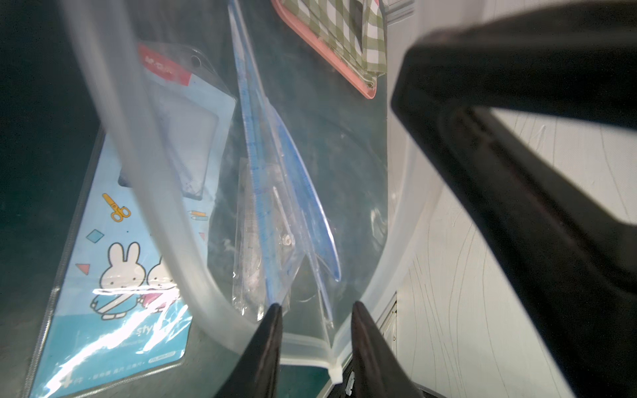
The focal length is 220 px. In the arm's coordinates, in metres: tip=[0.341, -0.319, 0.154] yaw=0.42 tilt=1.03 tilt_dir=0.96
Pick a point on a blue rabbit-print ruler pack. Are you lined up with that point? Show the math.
Blue rabbit-print ruler pack: pixel (116, 333)
Where the gripper would land if lowered vertically: (173, 261)
Error right in the image: about -0.033 m
Error up in the image: about -0.038 m
Image right, in the arm's axes = (cos(yaw), sin(yaw)) = (cos(0.42), sin(0.42)) = (0.913, 0.408)
Image up, in the arm's axes = (-sin(yaw), cos(yaw)) = (-0.408, 0.913)
Move = error right * image right + error up * image up = -0.033 * (0.913, 0.408) + (-0.038) * (-0.408, 0.913) = (-0.015, -0.048) m
New position = tip + move = (0.341, -0.319) + (-0.015, -0.048) = (0.326, -0.367) m
Distance to move = sqrt((-0.015)^2 + (-0.048)^2) = 0.050 m
Lined up (within 0.02 m)? 0.050 >= 0.02, so no
